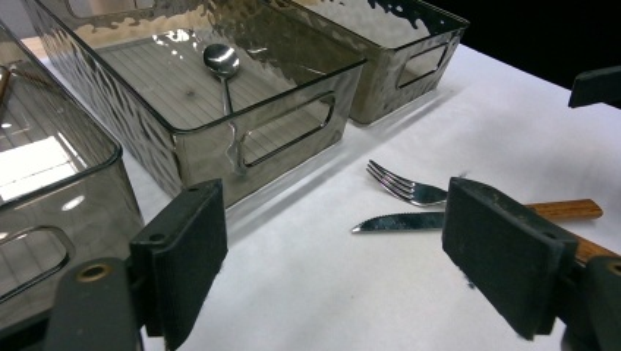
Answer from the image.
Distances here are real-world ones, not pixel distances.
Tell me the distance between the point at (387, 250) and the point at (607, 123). 14.4 inches
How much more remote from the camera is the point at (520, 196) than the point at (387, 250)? 2.2 inches
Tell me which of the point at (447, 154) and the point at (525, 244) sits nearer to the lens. the point at (525, 244)
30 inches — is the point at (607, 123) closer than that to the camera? yes
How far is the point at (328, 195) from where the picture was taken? 9.4 inches
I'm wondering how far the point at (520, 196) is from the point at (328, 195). 6.6 inches
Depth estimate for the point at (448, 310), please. 7.4 inches
